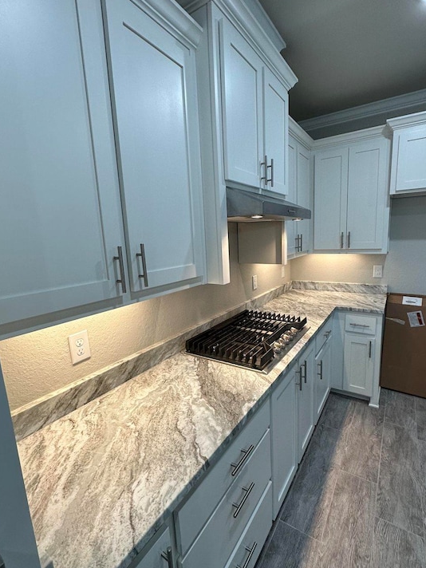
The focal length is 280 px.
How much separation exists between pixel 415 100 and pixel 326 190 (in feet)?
3.44

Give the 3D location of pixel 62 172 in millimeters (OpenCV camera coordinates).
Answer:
(-412, -307, 784)

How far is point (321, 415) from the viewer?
2.39 metres

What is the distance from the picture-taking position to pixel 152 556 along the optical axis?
0.71 meters

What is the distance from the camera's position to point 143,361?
141cm

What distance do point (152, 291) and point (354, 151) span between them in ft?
7.88

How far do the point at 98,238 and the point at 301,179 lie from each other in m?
2.18

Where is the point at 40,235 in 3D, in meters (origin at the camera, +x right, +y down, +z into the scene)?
(-0.45, -0.13, 0.75)

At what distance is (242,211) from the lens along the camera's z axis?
1262 mm

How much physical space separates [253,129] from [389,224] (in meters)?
1.95

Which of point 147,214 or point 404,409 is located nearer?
point 147,214

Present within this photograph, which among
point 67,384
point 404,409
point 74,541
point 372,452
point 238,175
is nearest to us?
point 74,541

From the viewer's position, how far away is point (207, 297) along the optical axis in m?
1.86

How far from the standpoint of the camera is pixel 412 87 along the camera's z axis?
2.27 meters

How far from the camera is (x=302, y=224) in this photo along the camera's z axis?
260 cm

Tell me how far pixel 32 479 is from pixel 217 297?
1.34m

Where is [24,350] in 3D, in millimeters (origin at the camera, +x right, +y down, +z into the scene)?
(-655, 232, 1004)

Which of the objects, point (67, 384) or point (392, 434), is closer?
point (67, 384)

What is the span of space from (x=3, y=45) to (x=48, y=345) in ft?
2.91

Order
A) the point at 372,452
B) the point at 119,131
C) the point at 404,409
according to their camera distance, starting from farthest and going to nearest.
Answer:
the point at 404,409 → the point at 372,452 → the point at 119,131

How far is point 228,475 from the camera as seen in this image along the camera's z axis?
3.27 ft

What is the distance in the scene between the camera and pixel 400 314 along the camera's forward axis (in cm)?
254

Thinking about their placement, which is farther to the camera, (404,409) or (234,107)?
(404,409)
